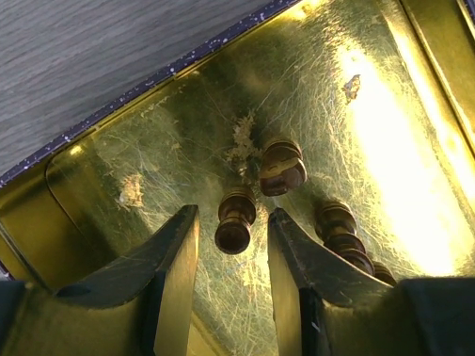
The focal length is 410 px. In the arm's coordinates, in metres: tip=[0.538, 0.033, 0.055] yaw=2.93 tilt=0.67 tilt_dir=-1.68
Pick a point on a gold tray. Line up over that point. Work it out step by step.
Gold tray: at (356, 70)
Where the gripper would land: (233, 203)
Offset right in the image ≈ 0.048 m
Offset up in the image ≈ 0.051 m
Image right, in the arm's axes = (cos(yaw), sin(yaw)) = (cos(2.93), sin(2.93)) = (-0.978, 0.210)
Image up, in the arm's axes = (-sin(yaw), cos(yaw)) = (-0.210, -0.978)
Move = offset right × image right + offset up × image up = 0.048 × (-0.978, 0.210) + 0.051 × (-0.210, -0.978) = (-0.058, -0.040) m
Target = tip + move = (0.538, 0.033) + (-0.058, -0.040) = (0.480, -0.007) m
Length of the move = √((-0.058)² + (-0.040)²) = 0.070 m
Lined up before the move (within 0.02 m)? 0.070 ≥ 0.02, so no
